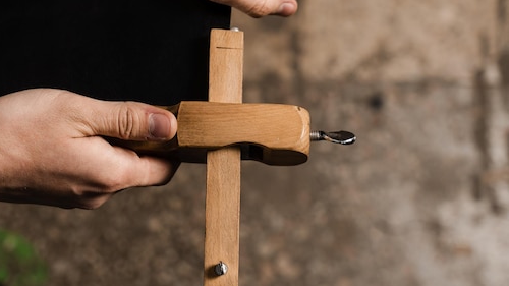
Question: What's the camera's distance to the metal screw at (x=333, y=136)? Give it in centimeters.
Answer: 62 centimeters

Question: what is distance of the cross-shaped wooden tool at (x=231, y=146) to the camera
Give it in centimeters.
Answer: 60 centimeters

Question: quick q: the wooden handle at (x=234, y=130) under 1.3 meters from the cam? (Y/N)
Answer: Y

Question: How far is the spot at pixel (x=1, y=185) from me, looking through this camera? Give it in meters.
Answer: 0.62 meters

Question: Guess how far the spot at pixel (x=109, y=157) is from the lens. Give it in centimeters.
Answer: 61 centimeters

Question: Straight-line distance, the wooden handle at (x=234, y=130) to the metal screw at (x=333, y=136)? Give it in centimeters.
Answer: 8 centimeters

